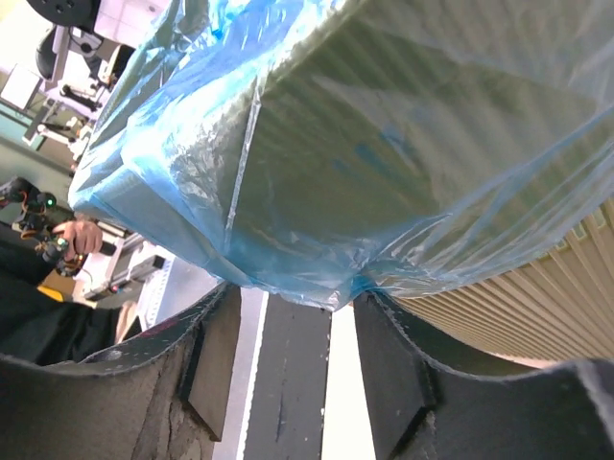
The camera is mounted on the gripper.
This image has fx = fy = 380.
The distance between the camera and the spot at pixel (295,353) comes out to 44.6 cm.
Looking through the camera, the spot at pixel (126,365) is about 6.6 cm away.
From the viewpoint of this photo, the spot at pixel (147,242) is 95.3 cm away.
The nearer to the camera, of the spot at pixel (27,330) and the spot at pixel (528,224), is the spot at pixel (528,224).
Seen from the camera, the spot at pixel (219,105) lies at a depth of 7.3 cm.
The range from the camera to the spot at pixel (29,437) is 3.7 cm.
The direct distance between the spot at pixel (147,242) and the spot at pixel (219,105) works out to 96.4 cm.
